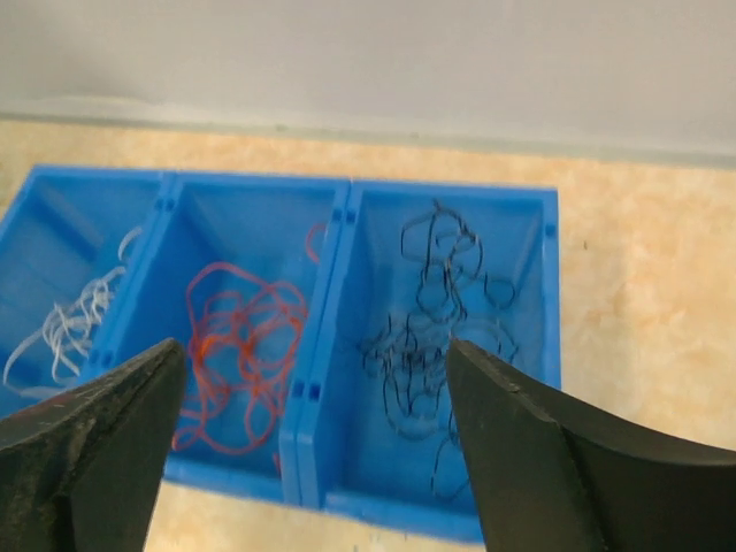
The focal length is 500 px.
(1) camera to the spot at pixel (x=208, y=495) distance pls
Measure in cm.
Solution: Close to 39.2 cm.
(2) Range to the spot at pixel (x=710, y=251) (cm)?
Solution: 45.8 cm from the camera.
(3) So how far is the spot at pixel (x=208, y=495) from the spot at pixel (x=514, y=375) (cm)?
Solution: I get 35.8 cm.
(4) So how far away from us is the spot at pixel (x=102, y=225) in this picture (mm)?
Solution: I'd say 488 mm.
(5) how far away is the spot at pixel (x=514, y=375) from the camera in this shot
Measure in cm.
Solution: 11.3 cm, roughly.
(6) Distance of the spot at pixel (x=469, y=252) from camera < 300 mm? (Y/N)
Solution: N
